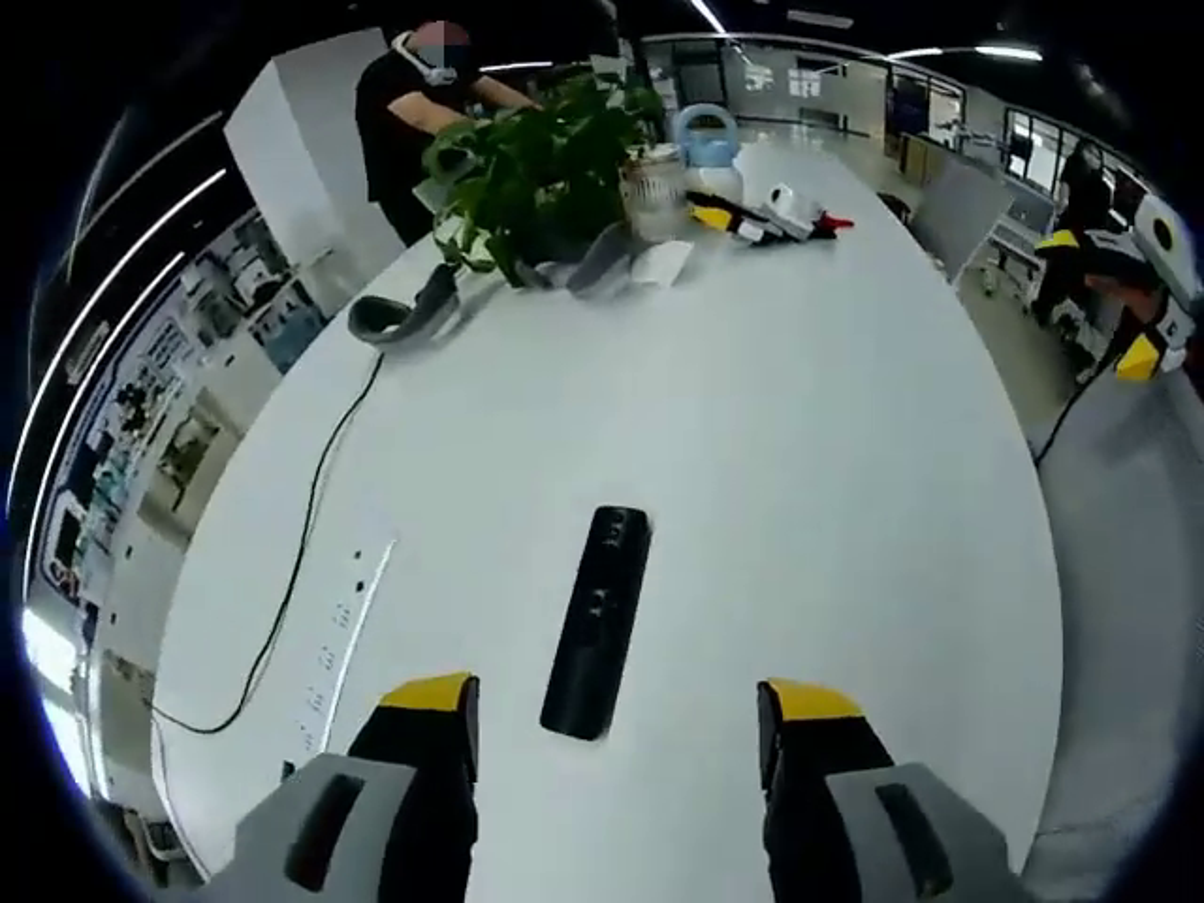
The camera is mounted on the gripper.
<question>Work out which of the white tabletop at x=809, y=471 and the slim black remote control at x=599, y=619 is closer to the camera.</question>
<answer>The slim black remote control</answer>
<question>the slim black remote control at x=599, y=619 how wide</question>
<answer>Approx. 4.0 cm</answer>
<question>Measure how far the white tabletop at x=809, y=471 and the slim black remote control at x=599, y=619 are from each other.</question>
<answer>Approx. 18.0 cm</answer>
